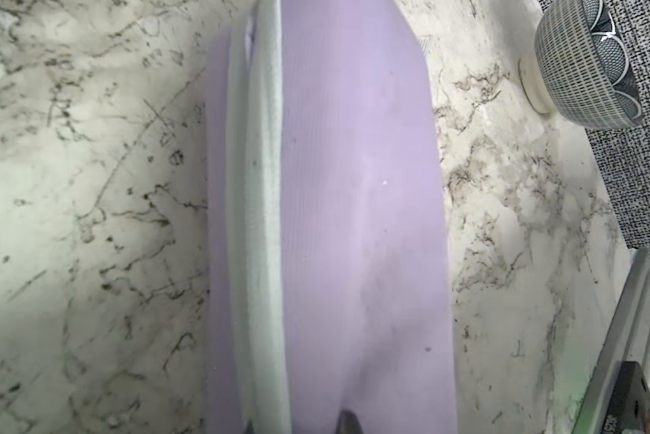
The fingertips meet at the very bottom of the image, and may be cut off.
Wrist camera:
Euclidean distance, fingertips → the lavender oblong clamshell case at (356,199)? A rough figure will do.
52 millimeters
